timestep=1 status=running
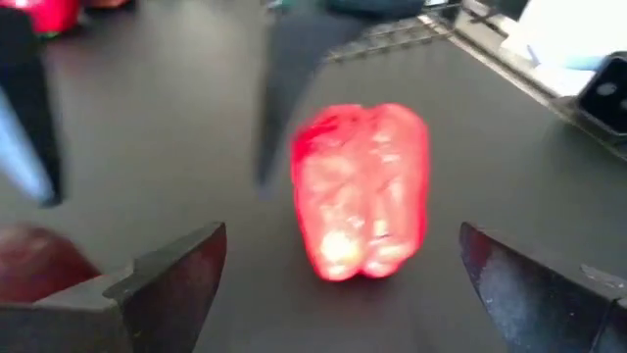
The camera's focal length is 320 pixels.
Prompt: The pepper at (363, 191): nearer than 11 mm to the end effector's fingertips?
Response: No

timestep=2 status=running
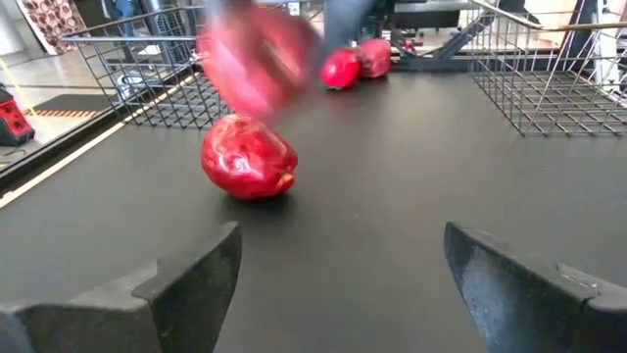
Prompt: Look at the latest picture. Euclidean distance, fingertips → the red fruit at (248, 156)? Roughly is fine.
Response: Around 174 mm

